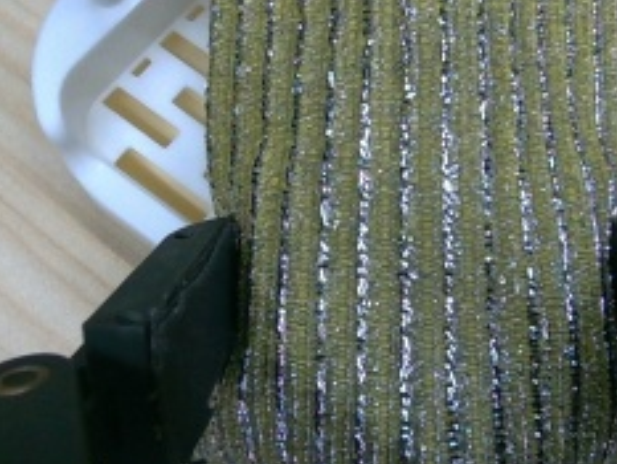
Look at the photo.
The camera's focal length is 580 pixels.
I need the actual distance from the white rack at [123, 102] to the point at [78, 64], not the on-screen one. Tell me briefly. -> Just about 13 mm.
Going by depth from the camera, is the point at [295, 112] the nearer one relative to the white rack at [123, 102]? -> yep
Distance of the yellow-green scouring sponge at [422, 168] from the lens? Tell me briefly. -> Looks like 79 mm.
Now find how far the point at [356, 263] is from the yellow-green scouring sponge at [422, 168]. Tell me briefly. -> That's roughly 16 mm.
